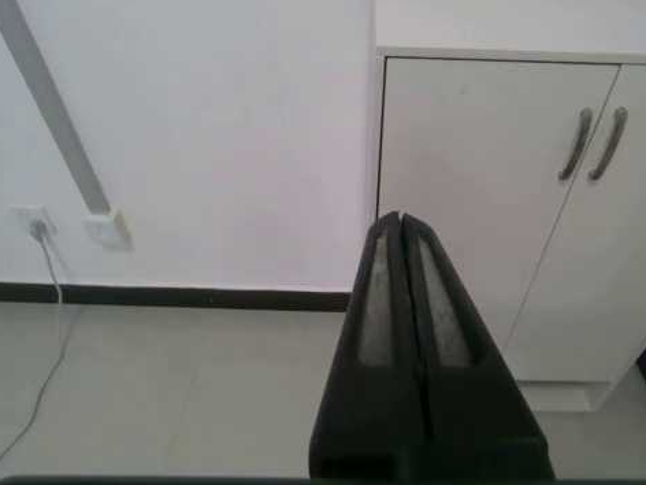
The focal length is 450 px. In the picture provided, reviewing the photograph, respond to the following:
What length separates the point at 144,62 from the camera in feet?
2.445

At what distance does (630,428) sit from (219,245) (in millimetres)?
957

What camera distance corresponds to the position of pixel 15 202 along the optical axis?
0.973 metres

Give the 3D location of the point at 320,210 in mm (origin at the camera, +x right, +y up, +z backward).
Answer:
(-3, 66, -916)

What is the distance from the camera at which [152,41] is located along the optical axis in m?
0.723

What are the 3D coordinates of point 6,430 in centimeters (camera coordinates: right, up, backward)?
(-63.9, -38.2, -96.5)

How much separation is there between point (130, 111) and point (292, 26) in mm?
322

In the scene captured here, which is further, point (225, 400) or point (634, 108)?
point (225, 400)

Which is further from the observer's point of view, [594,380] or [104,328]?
[104,328]

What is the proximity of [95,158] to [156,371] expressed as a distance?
47.2 cm

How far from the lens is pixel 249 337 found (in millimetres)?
1077

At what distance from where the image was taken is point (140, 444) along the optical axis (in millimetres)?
922

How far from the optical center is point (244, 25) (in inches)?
27.34

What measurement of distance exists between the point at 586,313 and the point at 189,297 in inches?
33.81

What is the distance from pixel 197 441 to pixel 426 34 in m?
0.844

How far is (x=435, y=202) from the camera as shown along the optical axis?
544mm

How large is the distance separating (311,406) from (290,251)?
328 millimetres

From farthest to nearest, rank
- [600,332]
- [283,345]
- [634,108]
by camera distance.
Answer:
1. [283,345]
2. [600,332]
3. [634,108]

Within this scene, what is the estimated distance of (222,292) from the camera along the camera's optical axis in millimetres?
1100

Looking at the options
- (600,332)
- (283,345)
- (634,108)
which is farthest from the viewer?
(283,345)

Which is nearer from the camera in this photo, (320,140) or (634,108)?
(634,108)

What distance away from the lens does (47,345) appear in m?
1.097

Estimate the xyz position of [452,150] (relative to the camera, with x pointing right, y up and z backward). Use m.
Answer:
(0.145, 0.104, -0.494)
